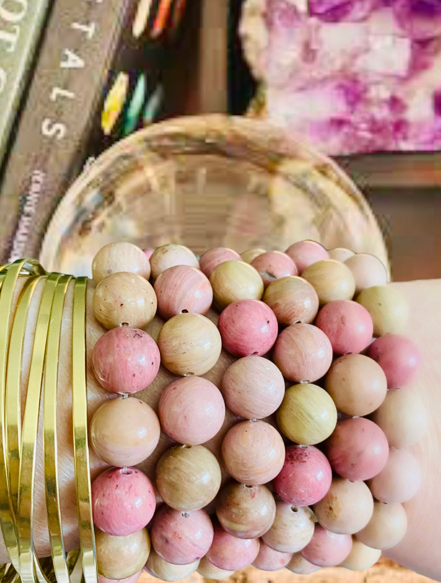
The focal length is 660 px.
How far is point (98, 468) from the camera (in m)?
0.120
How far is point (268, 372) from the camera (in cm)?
12.2
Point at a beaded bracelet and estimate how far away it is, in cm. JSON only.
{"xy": [241, 406], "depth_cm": 12.2}
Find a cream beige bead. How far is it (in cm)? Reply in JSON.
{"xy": [356, 385], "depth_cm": 12.6}
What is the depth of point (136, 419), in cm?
11.4
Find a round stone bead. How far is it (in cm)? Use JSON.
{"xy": [124, 431], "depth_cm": 11.2}
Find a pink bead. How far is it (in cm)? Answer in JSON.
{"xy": [125, 360], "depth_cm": 11.6}
